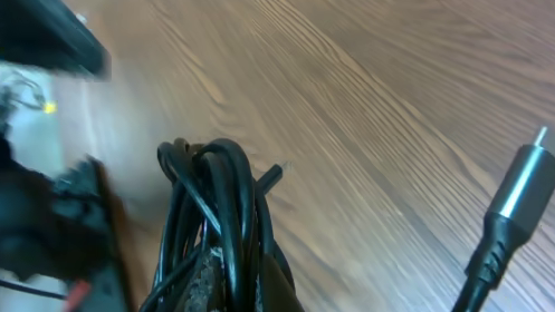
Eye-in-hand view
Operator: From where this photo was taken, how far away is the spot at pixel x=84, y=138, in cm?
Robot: 55.2 cm.
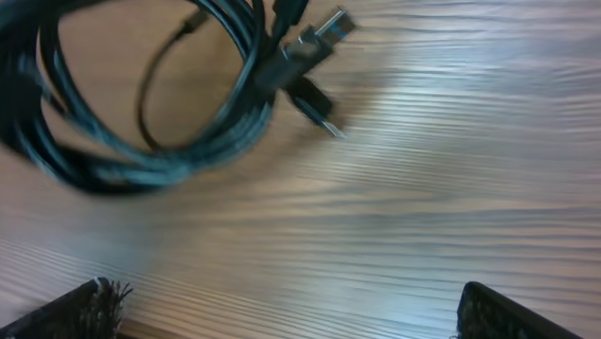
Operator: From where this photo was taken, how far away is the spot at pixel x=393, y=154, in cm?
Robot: 27.0 cm.
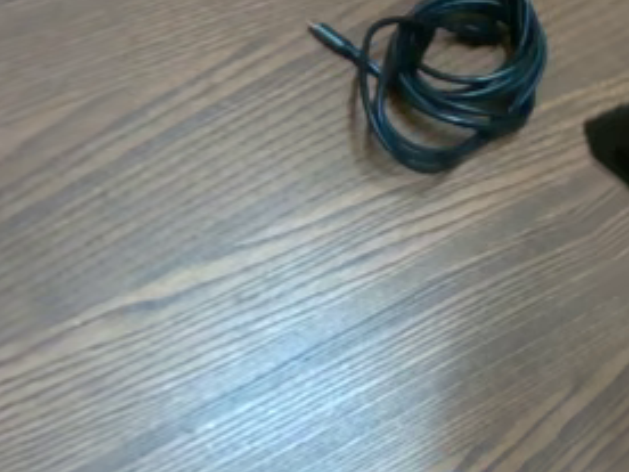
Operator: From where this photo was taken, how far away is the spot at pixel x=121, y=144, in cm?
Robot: 44.8 cm.
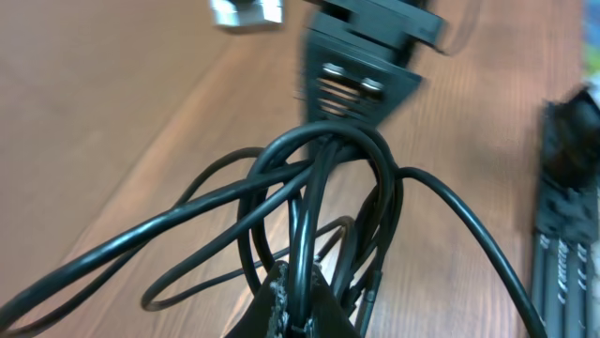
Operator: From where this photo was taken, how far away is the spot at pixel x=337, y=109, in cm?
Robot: 16.9 cm.
